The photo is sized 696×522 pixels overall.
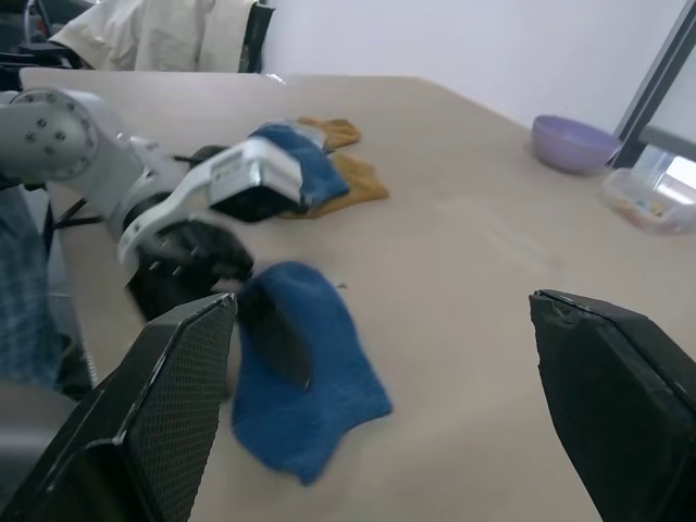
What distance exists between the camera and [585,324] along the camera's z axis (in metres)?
0.076

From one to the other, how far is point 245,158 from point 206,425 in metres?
0.185

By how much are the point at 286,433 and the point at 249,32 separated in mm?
1257

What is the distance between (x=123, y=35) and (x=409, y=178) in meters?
1.006

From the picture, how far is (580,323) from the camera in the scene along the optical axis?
7.7cm

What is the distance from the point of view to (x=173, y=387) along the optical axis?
0.068m

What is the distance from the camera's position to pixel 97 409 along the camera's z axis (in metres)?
0.061

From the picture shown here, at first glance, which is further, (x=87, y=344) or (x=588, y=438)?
(x=87, y=344)

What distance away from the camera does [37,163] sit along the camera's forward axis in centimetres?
26.5

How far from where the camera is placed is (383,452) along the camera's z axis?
8.92 inches

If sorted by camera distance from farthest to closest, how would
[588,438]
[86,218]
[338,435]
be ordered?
[86,218] > [338,435] > [588,438]

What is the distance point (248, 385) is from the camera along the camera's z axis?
0.805ft

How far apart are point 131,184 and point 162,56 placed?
1067mm

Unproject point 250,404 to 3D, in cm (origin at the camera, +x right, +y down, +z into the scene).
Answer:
(-5.0, 7.9, 23.5)

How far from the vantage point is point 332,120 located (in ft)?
2.043

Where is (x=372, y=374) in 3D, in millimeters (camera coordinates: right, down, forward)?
(20, 71, 264)

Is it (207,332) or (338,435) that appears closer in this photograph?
(207,332)

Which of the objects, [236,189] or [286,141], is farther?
[286,141]

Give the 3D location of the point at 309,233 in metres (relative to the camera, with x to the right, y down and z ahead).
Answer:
(-0.028, -0.024, 0.383)

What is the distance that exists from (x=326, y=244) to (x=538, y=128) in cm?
42.4

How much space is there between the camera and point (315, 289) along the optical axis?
306mm

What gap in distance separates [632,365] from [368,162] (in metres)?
0.476

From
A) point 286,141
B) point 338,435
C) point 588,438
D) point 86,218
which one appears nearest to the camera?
point 588,438
